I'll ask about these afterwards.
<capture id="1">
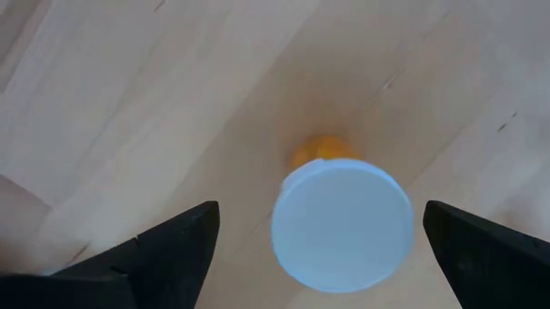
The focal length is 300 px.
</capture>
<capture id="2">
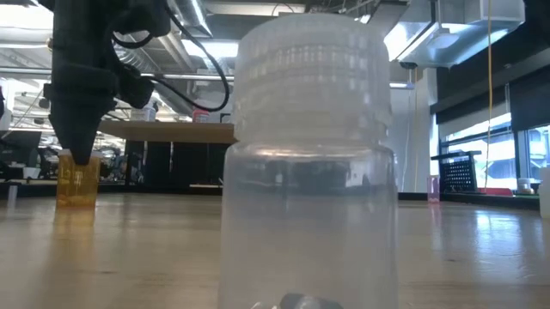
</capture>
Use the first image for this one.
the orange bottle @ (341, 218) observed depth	9.0 centimetres
